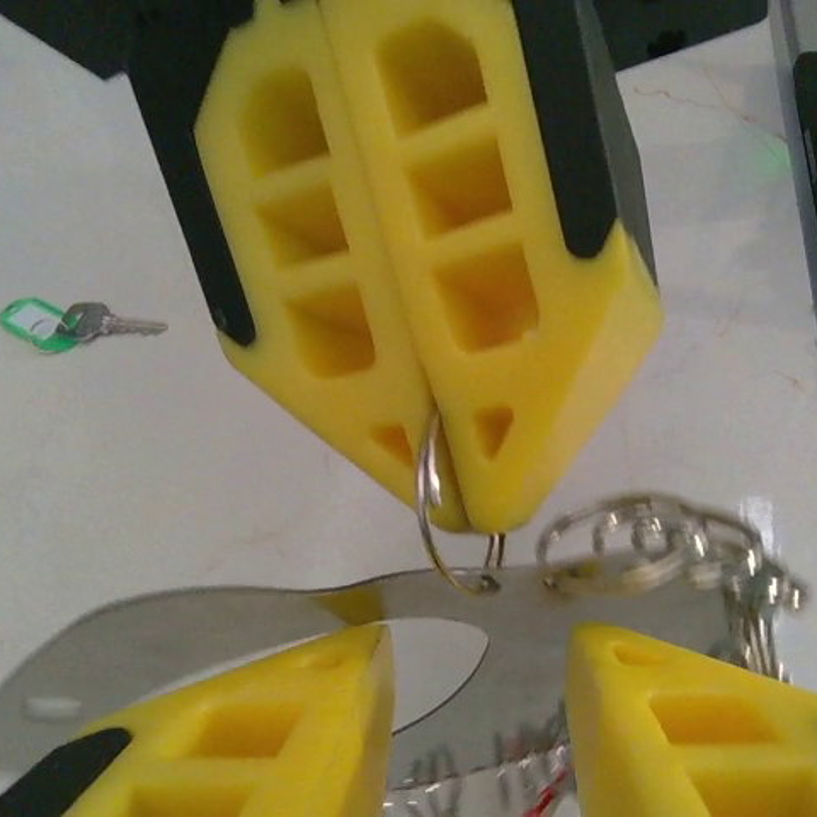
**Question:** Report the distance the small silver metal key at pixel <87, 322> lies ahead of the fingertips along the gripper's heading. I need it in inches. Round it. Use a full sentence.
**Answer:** The approach-axis offset between the TCP and the small silver metal key at pixel <87, 322> is 10in.

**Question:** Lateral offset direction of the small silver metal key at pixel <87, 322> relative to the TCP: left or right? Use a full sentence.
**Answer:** In this image, the small silver metal key at pixel <87, 322> sits on the gripper's left.

